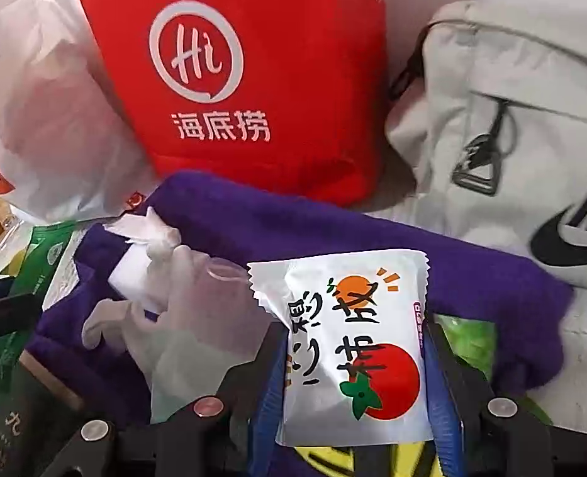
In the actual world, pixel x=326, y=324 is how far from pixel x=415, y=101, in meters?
About 0.219 m apart.
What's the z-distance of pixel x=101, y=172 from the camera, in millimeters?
Estimated at 369 mm.
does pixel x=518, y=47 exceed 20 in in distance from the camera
no
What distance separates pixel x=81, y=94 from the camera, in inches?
Close to 13.2 in.
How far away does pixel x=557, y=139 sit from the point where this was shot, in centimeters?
I'd estimate 19.1 cm.
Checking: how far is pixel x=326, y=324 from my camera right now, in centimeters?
Pixel x=326, y=324 sits about 11.7 cm away.
